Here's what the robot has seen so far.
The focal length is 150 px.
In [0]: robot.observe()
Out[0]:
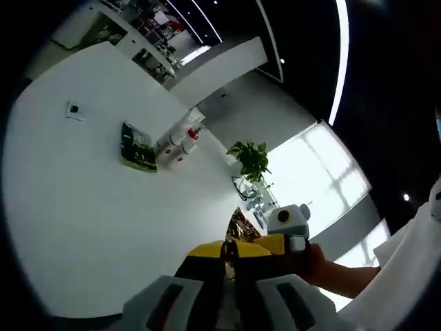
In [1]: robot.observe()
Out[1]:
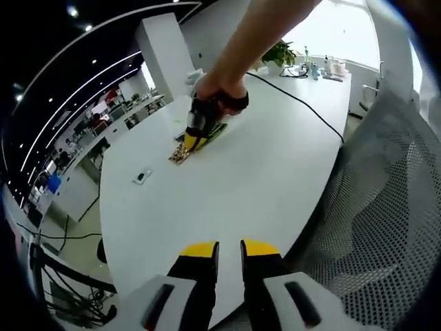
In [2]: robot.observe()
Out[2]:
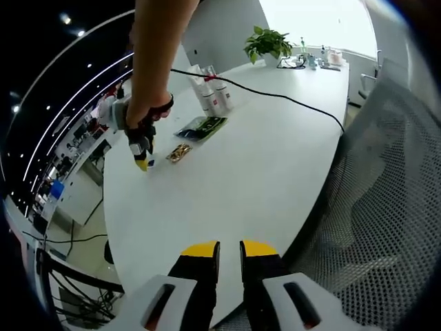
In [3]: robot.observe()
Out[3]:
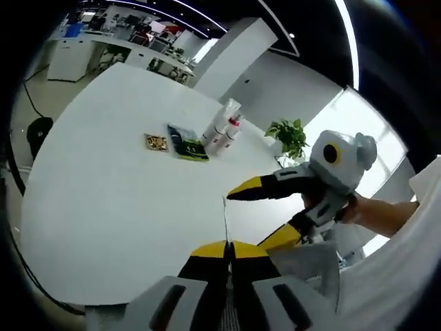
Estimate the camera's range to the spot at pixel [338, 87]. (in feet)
Depth: 6.0 feet.
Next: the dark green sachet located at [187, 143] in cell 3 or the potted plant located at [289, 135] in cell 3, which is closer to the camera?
The dark green sachet is closer.
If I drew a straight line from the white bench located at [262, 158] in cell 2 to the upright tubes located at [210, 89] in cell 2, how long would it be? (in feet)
I'd say 0.9 feet.
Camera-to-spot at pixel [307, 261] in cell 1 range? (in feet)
About 0.4 feet from the camera.
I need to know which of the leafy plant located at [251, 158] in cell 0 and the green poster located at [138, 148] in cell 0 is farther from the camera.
I'd go with the leafy plant.
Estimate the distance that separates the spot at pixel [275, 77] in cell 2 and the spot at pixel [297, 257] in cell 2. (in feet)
About 2.6 feet, straight-line.
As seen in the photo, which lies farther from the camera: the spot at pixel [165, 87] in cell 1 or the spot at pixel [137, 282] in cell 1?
It would be the spot at pixel [165, 87] in cell 1.
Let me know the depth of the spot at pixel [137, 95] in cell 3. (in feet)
The camera is 1.4 feet from the spot at pixel [137, 95] in cell 3.
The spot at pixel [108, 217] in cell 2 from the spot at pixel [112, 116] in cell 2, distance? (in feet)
Estimated: 0.9 feet.
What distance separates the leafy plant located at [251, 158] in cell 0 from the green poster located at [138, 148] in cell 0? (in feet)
Best guess: 3.1 feet.
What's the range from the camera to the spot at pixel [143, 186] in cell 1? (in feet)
Approximately 1.1 feet.
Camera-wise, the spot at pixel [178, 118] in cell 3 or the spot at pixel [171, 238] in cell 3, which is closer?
The spot at pixel [171, 238] in cell 3 is closest.
